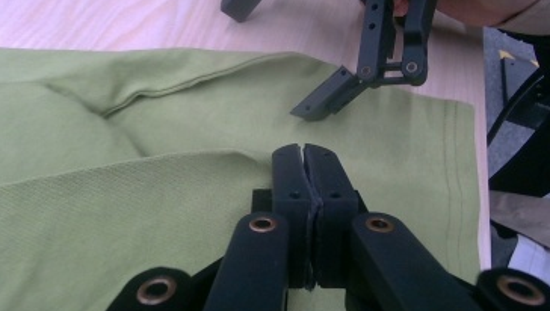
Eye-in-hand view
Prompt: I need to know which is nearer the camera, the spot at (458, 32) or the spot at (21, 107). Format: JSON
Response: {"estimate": "spot at (21, 107)"}

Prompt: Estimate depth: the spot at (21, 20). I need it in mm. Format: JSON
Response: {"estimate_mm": 212}

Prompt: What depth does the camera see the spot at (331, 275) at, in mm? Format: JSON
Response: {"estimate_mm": 83}

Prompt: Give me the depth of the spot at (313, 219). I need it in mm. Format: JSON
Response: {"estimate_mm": 83}

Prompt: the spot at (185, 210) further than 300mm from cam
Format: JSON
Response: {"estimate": false}

